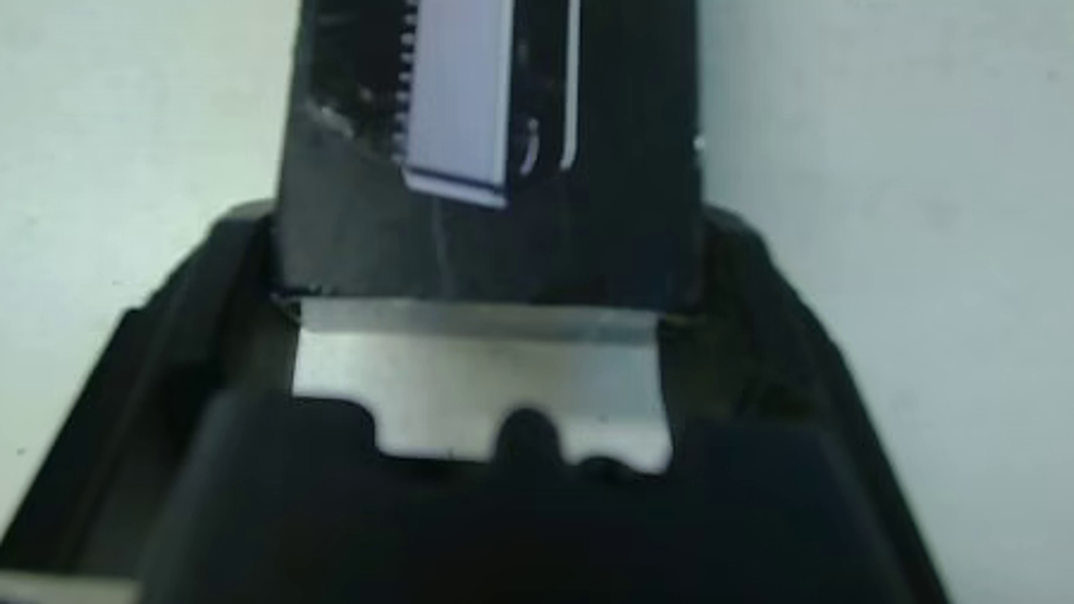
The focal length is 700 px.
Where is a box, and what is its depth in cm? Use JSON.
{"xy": [414, 177], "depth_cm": 9.0}
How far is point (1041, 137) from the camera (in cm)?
15.0
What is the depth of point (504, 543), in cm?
4.9
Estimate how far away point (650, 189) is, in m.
0.09
